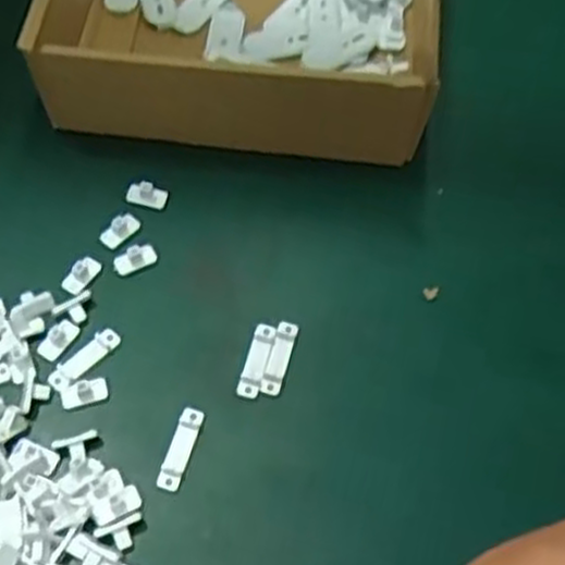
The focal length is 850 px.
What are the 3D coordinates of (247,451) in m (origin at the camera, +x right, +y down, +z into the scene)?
(-0.016, 0.075, 0.380)

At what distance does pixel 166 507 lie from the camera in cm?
36.4

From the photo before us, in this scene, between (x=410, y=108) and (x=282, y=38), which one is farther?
(x=282, y=38)

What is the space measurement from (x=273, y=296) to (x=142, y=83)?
0.122 m

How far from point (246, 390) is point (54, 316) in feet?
0.319

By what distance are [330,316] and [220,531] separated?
0.369 feet

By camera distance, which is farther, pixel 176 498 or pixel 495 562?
pixel 176 498

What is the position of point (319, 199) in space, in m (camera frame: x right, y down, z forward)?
(0.020, -0.044, 0.449)

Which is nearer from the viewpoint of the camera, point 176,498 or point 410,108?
point 176,498

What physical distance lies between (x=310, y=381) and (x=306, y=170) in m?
0.122

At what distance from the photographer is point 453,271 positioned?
0.429m

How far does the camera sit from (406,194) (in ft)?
1.477

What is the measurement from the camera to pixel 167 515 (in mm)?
362

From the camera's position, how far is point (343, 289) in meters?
0.416

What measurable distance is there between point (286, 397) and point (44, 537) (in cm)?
11.9

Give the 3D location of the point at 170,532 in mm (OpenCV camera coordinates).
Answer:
(-47, 104, 359)

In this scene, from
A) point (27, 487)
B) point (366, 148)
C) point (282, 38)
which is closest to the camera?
point (27, 487)

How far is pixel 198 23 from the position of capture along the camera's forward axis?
0.506m

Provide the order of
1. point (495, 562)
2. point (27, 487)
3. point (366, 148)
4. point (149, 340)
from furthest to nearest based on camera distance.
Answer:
point (366, 148)
point (149, 340)
point (27, 487)
point (495, 562)

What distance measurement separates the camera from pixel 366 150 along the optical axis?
44.8 centimetres

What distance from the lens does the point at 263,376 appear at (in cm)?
39.1

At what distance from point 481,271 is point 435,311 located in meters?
0.034

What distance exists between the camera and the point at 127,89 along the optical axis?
1.363 feet
